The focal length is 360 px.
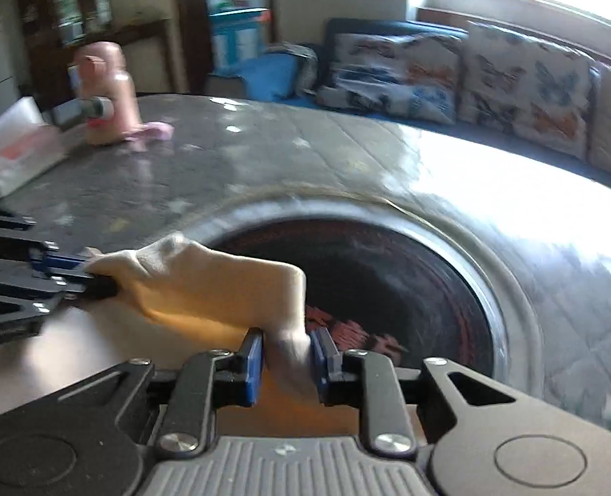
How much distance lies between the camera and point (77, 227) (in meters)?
0.31

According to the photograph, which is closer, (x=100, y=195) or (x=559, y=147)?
(x=100, y=195)

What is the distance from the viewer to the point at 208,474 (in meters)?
0.05

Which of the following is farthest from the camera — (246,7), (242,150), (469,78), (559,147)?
(246,7)

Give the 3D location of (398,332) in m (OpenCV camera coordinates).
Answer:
(0.059, 0.053, 0.219)

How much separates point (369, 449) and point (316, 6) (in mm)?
2140

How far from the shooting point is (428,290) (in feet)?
0.80

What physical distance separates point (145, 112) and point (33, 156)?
0.753ft

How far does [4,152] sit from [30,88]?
4.63 m

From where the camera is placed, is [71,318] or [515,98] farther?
[515,98]

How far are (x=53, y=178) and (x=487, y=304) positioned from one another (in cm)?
51.4

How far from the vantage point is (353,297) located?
0.794ft

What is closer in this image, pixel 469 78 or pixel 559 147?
pixel 559 147

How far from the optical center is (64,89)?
324.9cm

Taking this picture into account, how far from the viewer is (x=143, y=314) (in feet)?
0.58

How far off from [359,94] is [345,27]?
514mm

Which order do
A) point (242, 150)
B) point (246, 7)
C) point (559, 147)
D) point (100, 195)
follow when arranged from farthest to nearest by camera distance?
point (246, 7) → point (559, 147) → point (242, 150) → point (100, 195)

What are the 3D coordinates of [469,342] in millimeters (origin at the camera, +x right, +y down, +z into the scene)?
(104, 60, 208)

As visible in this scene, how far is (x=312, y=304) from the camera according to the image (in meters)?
0.24

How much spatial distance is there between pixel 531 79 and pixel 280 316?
1.62 meters

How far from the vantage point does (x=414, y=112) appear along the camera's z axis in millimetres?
1365

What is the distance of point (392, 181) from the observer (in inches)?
13.88

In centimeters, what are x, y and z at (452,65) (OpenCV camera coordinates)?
(66.1, -80.4, 137.5)
